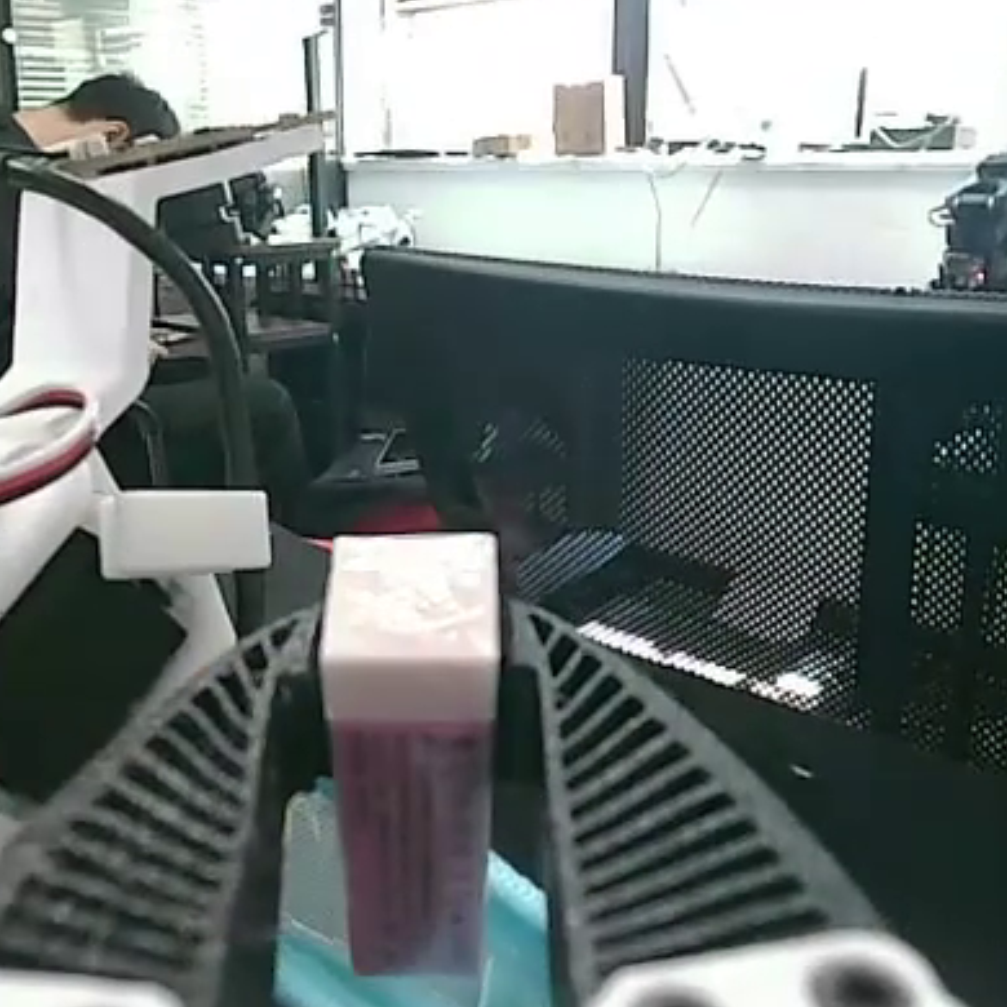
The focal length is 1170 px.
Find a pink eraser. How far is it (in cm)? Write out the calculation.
Location: (422, 850)
Opposite edges: (334, 755), (489, 755)
Span in pixels = 489 - 334 = 155 px
Real span ~ 1.5 cm
Depth = focal length * real span / span in pixels = 1170 * 1.5 / 155 = 11.3 cm
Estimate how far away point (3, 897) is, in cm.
8.3
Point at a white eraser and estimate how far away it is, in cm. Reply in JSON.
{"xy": [432, 680], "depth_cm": 11.2}
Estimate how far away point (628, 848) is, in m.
0.089
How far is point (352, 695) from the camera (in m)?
0.113
